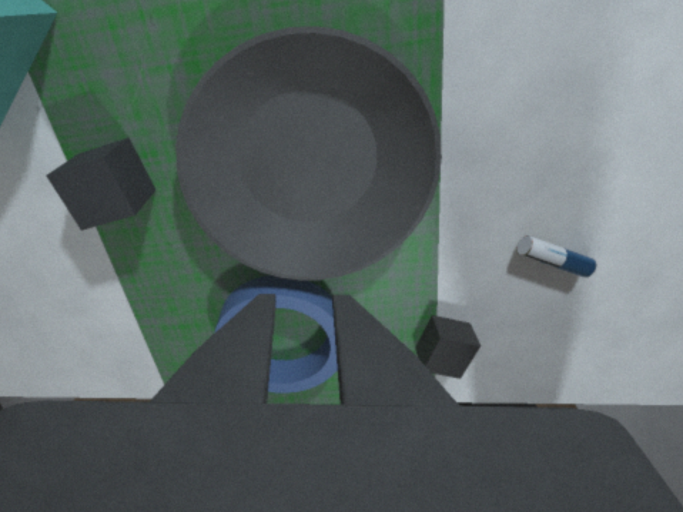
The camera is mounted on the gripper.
(1) Need depth of the block at 448,347 from the camera. No need to be exact.
Solution: By my estimate, the block at 448,347 is 31 centimetres from the camera.
(2) I want to know how far the battery at 556,257 is from the camera. No need to be exact.
Solution: From the viewpoint of this photo, the battery at 556,257 is 29 centimetres away.
(3) Looking at this photo, what's the depth of the cube at 103,184? No need to be exact.
Solution: The cube at 103,184 lies at roughly 22 centimetres from the camera.
(4) Is the surface at 501,345 further away from the camera than the surface at 227,137?
Solution: Yep
(5) Please tell me the depth of the surface at 281,40 as seen from the camera. No need to be exact.
Solution: From the lens, the surface at 281,40 is about 20 centimetres away.
(6) What's the camera's distance to the surface at 178,100? No need to be exact.
Solution: The surface at 178,100 appears at a camera distance of 23 centimetres.
(7) what depth is the plate at 308,153 at
No need to be exact.
Solution: The estimated depth of the plate at 308,153 from the camera is 25 centimetres.
